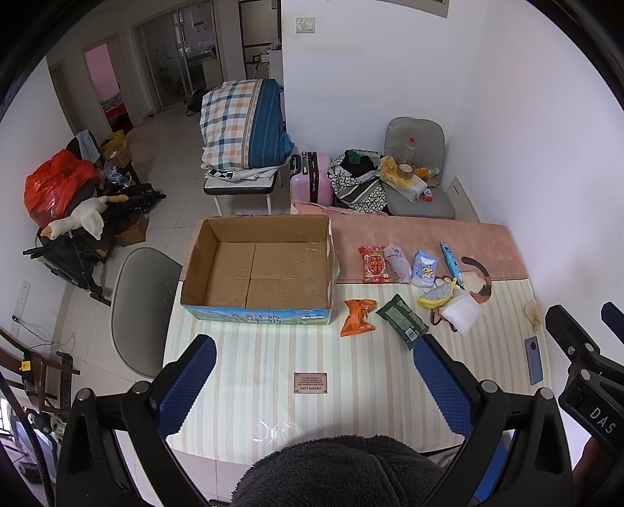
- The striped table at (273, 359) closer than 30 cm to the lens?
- no
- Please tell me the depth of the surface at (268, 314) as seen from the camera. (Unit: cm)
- 51.9 cm
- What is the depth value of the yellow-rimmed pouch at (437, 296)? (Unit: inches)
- 23.7 in
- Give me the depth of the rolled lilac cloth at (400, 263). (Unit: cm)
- 68.1 cm
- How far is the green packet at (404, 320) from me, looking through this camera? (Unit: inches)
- 23.3 in
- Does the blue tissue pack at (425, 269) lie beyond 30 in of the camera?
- no
